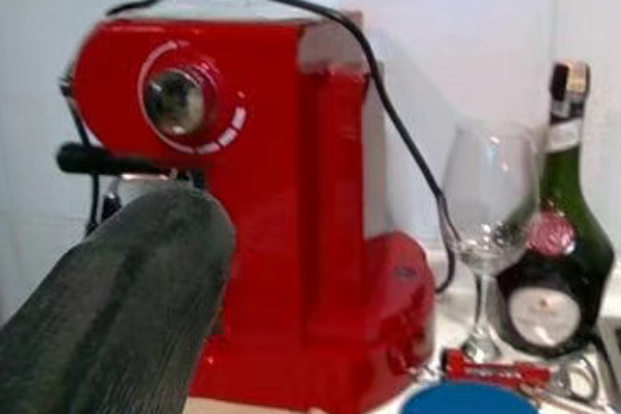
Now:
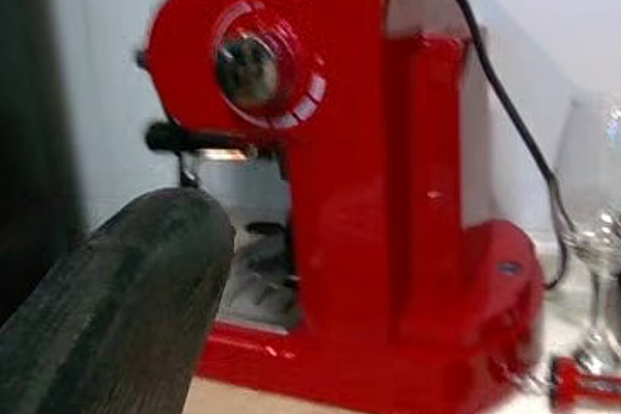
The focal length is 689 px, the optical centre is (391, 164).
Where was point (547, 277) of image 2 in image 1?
[437, 281]
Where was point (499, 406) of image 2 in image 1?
[398, 394]
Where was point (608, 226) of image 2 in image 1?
[487, 235]
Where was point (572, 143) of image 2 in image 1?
[457, 164]
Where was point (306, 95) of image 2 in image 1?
[227, 124]
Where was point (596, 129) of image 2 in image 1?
[477, 152]
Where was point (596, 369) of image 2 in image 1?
[479, 358]
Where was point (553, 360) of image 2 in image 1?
[444, 353]
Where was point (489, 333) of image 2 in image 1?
[388, 331]
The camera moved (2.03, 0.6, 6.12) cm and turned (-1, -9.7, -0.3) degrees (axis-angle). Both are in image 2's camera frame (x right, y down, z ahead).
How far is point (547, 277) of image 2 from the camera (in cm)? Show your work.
Same point in image 1: (437, 281)
Lens distortion: small
Without the rotation = (437, 281) rotated by (1, 9.7, 0.3) degrees = (556, 272)
Disparity in x = 556 - 547 = 9 px, too small to triangulate
Estimated depth ~ 55.3 cm
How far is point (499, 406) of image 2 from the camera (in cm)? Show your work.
Same point in image 1: (398, 394)
Lens distortion: small
Without the rotation = (398, 394) rotated by (1, 9.7, 0.3) degrees = (514, 385)
Disparity in y = 385 - 406 = -21 px
Pixels from centre = 385 - 164 = 221 px
Depth = (focal length * move down - pixels from centre * move ahead) / disparity = (689 * 0.6 - 221 * 6.12) / (-21) = (413.4 - 1352.52) / (-21) = -939.12 / (-21) = 44.7 cm
